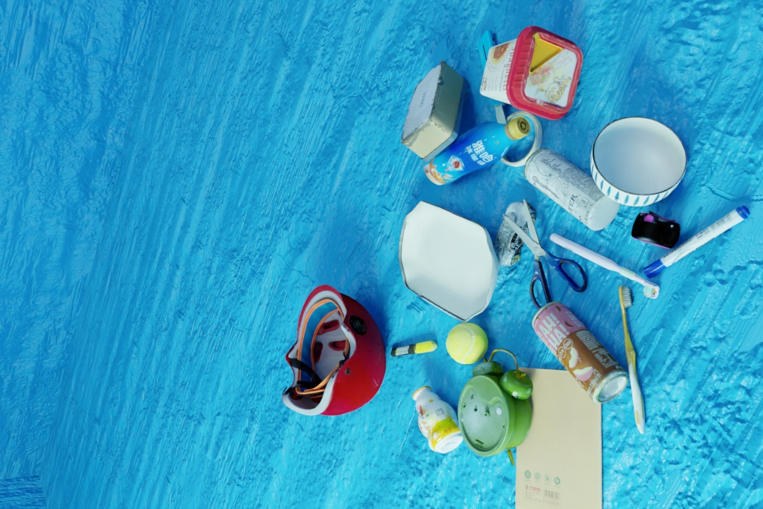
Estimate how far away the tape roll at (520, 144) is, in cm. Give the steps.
Edges: (520, 111), (520, 167)
Actual size ≈ 8.8 cm
Size in the image = 167 − 111 = 56 px
Focal length ≈ 650 px
Distance from the camera = focal length × actual size ÷ size in the image = 650 × 8.8 ÷ 56 = 102.1 cm
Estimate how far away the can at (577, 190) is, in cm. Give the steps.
Edges: (530, 156), (613, 220)
Actual size ≈ 14.7 cm
Size in the image = √((613 − 530)² + (220 − 156)²) = 105 px
Distance from the camera = focal length × actual size ÷ size in the image = 650 × 14.7 ÷ 105 = 91.0 cm
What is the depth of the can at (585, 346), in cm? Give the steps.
Edges: (540, 307), (617, 396)
Actual size ≈ 15.8 cm
Size in the image = √((617 − 540)² + (396 − 307)²) = 118 px
Distance from the camera = focal length × actual size ÷ size in the image = 650 × 15.8 ÷ 118 = 87.0 cm
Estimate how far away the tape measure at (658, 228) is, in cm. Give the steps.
Edges: (633, 222), (679, 238)
Actual size ≈ 6.0 cm
Size in the image = √((679 − 633)² + (238 − 222)²) = 49 px
Distance from the camera = focal length × actual size ÷ size in the image = 650 × 6.0 ÷ 49 = 79.6 cm
